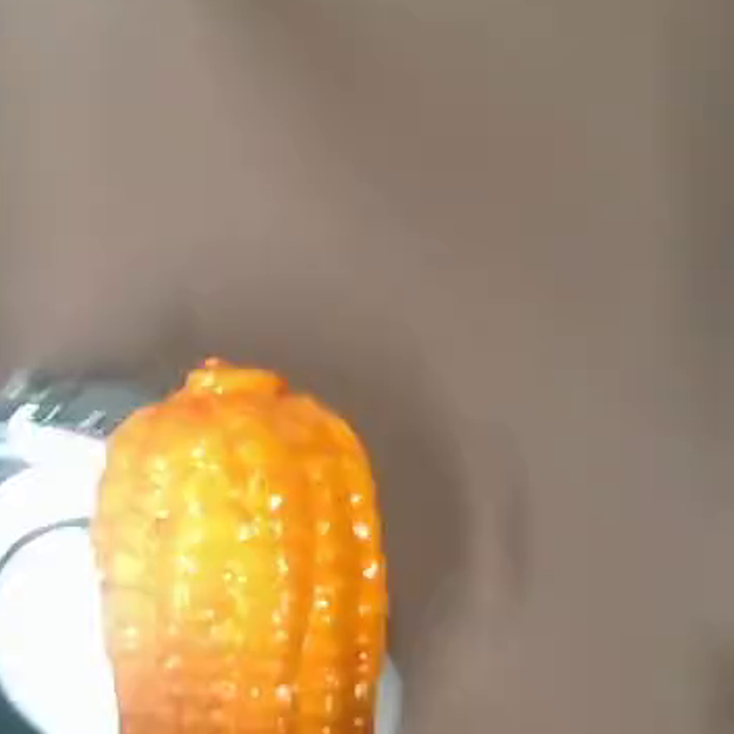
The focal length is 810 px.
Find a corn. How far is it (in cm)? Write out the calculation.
Pixel: (237, 658)
Opposite edges: (110, 662), (382, 662)
Span in pixels = 382 - 110 = 272 px
Actual span: about 4.3 cm
Depth = focal length * actual span / span in pixels = 810 * 4.3 / 272 = 12.8 cm
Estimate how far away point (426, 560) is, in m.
0.434
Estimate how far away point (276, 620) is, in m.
0.119
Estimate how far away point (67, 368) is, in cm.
44.9
